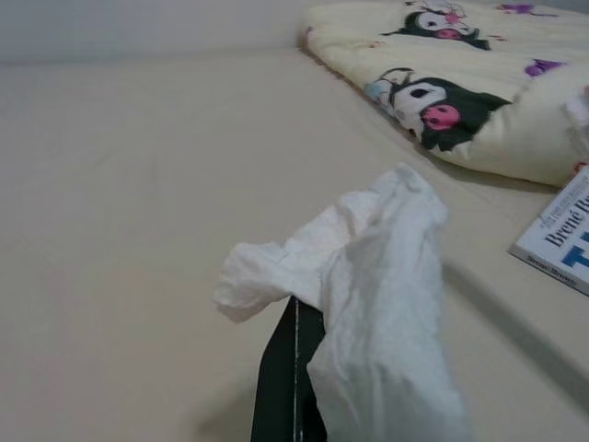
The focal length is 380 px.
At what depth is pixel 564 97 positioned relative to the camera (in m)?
0.382

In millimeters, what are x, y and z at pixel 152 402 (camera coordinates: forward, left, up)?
(231, 89, -112)

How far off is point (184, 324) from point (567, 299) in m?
0.301

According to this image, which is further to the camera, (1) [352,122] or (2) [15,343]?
(1) [352,122]

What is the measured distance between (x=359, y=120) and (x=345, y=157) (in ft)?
0.382

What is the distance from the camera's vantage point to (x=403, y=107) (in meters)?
0.516

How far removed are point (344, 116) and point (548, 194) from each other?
287 millimetres

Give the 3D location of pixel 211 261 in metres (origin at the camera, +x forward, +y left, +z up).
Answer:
(0.323, 0.073, -0.036)

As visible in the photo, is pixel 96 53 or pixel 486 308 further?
pixel 96 53

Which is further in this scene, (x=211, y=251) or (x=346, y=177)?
(x=346, y=177)

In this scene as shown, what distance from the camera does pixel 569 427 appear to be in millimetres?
228

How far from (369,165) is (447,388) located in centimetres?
40.7

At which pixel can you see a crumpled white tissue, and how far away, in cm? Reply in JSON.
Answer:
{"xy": [369, 276], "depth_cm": 7.6}

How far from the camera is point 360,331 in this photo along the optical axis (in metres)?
0.068

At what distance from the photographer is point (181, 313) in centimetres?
28.1

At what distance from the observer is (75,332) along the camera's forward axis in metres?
0.265

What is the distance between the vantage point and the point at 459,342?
268 millimetres

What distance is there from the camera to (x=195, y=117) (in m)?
0.558
